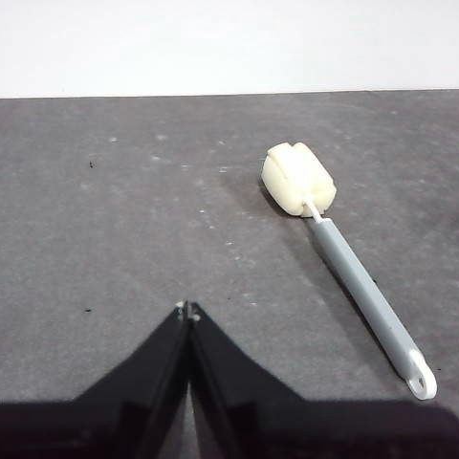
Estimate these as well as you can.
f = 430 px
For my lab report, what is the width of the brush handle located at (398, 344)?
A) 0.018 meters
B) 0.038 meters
A) 0.018 meters
